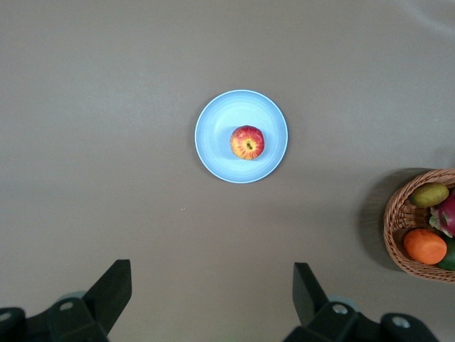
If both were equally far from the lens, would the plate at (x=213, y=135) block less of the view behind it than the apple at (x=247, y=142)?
no

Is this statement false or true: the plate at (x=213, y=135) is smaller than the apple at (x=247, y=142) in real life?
false

